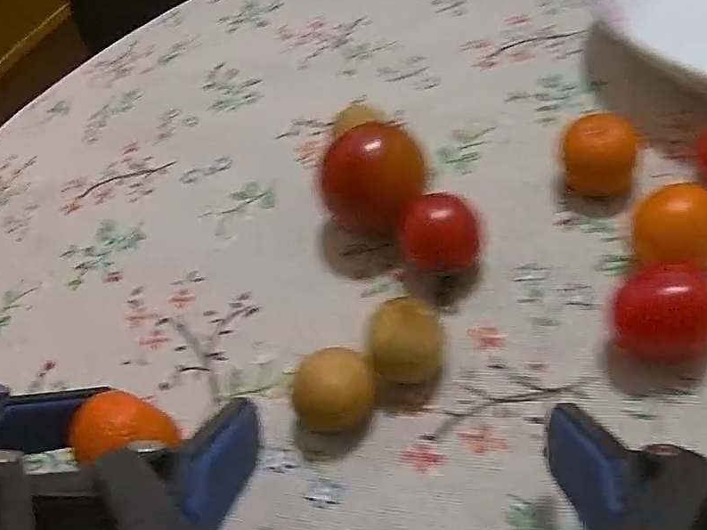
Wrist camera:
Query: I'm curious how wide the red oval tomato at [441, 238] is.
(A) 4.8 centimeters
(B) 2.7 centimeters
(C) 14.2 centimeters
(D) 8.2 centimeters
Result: (B)
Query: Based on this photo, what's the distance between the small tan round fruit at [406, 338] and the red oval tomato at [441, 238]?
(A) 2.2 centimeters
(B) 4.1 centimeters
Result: (B)
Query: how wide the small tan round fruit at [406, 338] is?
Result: 2.3 centimeters
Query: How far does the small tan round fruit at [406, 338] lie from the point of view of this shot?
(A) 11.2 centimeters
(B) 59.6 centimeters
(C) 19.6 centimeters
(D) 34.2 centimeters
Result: (C)
